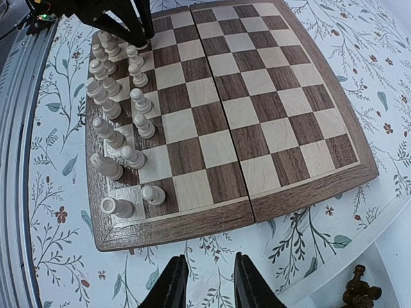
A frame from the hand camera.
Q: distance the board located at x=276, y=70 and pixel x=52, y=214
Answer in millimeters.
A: 299 millimeters
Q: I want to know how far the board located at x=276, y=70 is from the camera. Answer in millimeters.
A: 217 millimeters
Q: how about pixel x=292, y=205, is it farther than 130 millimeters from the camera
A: yes
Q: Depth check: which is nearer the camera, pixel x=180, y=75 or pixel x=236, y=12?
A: pixel x=180, y=75
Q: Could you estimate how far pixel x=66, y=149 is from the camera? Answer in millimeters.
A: 226 millimeters
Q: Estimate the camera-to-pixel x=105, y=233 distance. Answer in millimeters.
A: 172 millimeters
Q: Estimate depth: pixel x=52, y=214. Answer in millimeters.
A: 202 millimeters
